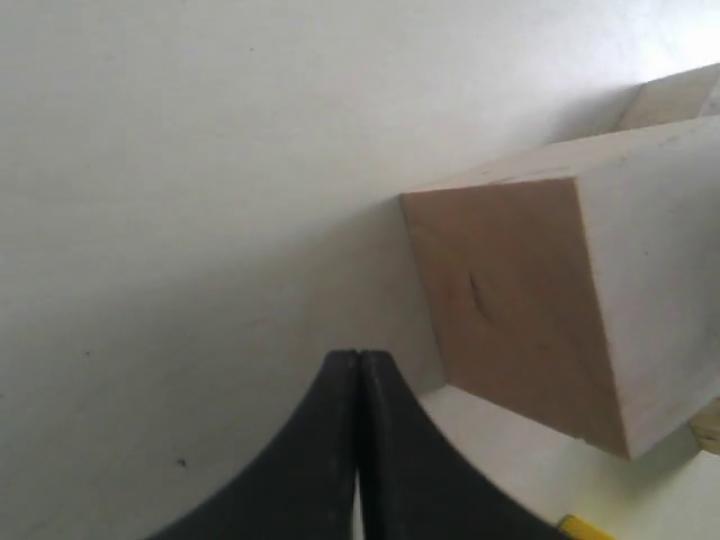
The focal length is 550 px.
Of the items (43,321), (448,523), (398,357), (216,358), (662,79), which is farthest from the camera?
(662,79)

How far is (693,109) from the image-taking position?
8.67 inches

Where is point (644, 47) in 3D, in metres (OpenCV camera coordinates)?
(0.136, -0.094, 0.266)

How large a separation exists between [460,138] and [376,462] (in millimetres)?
159

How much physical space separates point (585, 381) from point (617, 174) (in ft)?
0.179

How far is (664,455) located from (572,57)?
0.198 m

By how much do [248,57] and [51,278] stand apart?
3.44 inches

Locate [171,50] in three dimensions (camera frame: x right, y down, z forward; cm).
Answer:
(-5.5, -5.8, 16.6)

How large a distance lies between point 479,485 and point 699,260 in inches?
4.63

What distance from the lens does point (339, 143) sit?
0.192 m

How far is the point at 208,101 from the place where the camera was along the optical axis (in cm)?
17.1

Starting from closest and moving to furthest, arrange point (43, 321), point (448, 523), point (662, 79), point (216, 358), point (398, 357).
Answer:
point (448, 523) < point (43, 321) < point (216, 358) < point (398, 357) < point (662, 79)

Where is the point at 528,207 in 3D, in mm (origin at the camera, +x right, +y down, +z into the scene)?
(45, -10, 146)

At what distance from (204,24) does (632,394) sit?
0.523 ft

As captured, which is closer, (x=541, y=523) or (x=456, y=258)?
(x=541, y=523)

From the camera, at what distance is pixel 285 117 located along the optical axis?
182 millimetres

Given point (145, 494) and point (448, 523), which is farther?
point (145, 494)

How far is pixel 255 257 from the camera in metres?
0.179

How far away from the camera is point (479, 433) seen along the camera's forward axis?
0.733 ft

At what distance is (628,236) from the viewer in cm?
13.9

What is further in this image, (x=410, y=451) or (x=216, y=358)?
(x=216, y=358)

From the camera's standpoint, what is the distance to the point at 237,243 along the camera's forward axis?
176mm

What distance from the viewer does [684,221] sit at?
150 mm
